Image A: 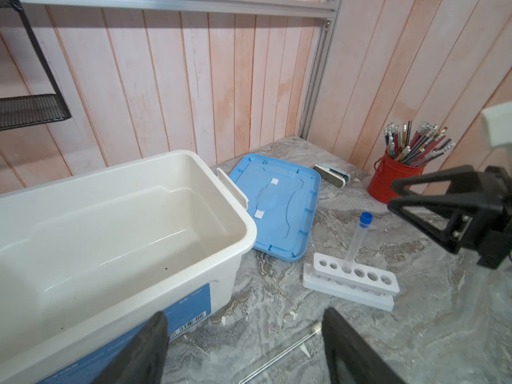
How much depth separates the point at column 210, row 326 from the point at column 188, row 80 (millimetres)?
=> 169 mm
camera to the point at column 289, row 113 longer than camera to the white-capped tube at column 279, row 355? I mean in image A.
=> yes
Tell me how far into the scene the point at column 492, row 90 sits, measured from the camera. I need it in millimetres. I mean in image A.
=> 532 mm
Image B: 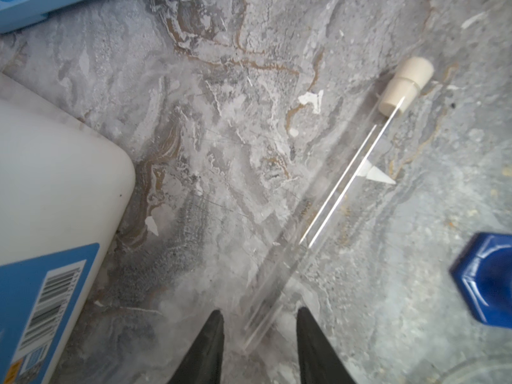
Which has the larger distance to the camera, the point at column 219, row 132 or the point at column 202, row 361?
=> the point at column 219, row 132
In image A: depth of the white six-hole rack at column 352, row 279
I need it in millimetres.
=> 372 mm
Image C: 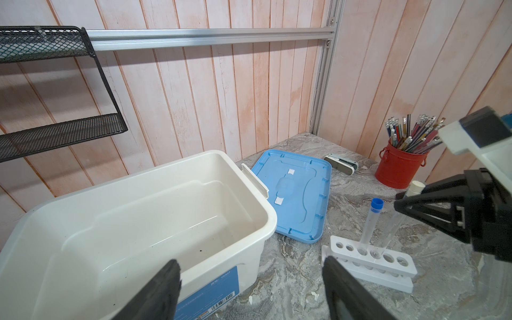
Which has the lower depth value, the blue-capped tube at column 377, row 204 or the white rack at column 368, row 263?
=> the blue-capped tube
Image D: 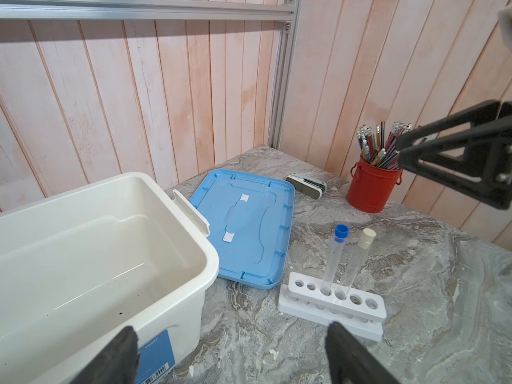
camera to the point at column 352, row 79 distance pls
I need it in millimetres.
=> 709 mm
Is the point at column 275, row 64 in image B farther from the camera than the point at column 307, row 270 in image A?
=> no
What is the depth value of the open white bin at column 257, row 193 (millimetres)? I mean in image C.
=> 288 mm
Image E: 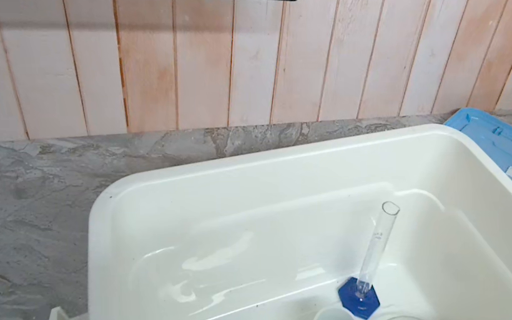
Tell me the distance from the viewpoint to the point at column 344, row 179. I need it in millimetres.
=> 382 mm
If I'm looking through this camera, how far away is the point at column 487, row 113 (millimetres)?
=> 727 mm
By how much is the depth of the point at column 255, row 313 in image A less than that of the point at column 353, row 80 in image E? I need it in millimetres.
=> 270 mm
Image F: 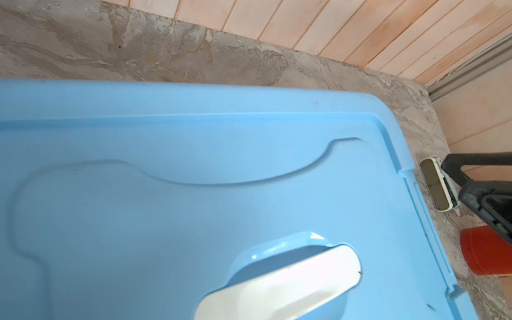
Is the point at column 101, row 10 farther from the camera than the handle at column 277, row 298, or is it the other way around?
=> the point at column 101, row 10
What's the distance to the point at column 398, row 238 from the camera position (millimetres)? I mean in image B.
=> 107 mm
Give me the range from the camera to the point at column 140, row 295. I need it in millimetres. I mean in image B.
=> 135 mm
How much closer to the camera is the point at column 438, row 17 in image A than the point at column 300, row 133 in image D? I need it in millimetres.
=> 315 mm
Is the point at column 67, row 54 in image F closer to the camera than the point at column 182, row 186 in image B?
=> no
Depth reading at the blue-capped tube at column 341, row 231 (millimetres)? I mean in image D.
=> 315 mm
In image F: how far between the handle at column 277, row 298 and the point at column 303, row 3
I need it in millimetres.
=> 437 mm
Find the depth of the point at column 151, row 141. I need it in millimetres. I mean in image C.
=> 473 mm
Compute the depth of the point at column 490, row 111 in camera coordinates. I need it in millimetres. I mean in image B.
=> 102 mm
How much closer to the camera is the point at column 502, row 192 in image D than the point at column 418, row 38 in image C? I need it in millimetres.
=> 314 mm
